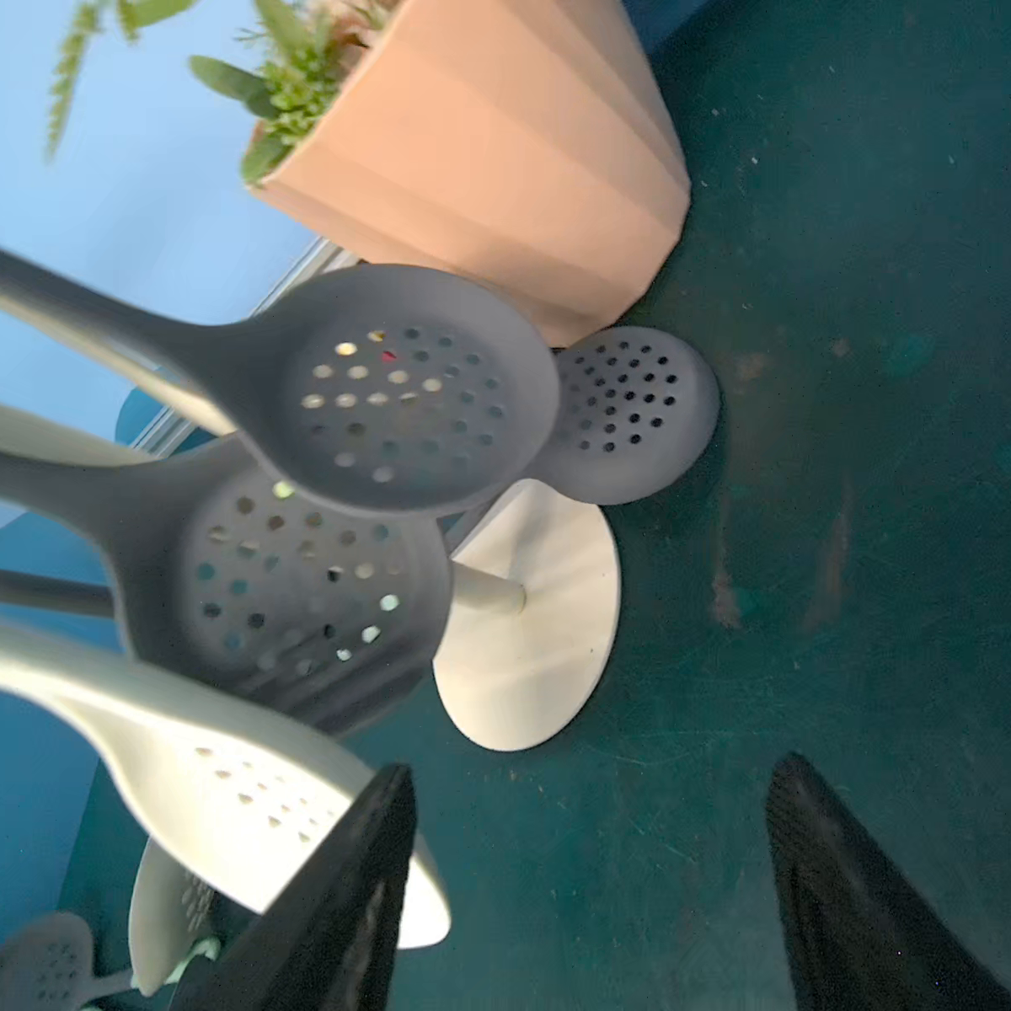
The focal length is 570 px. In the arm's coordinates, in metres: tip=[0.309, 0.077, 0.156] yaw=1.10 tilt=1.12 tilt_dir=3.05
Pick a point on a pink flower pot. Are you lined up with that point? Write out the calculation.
Pink flower pot: pixel (489, 159)
Going straight down, the gripper lands at: (845, 817)
Error right in the image ≈ -0.058 m
Error up in the image ≈ 0.225 m
Image right, in the arm's axes = (cos(yaw), sin(yaw)) = (cos(1.10), sin(1.10)) = (0.454, 0.891)
Image up, in the arm's axes = (-sin(yaw), cos(yaw)) = (-0.891, 0.454)
Move = error right × image right + error up × image up = -0.058 × (0.454, 0.891) + 0.225 × (-0.891, 0.454) = (-0.227, 0.050) m
New position = tip + move = (0.309, 0.077) + (-0.227, 0.050) = (0.082, 0.127) m
Distance to move = √((-0.227)² + 0.050²) = 0.232 m
Lined up (within 0.02 m)? 0.232 ≥ 0.02, so no
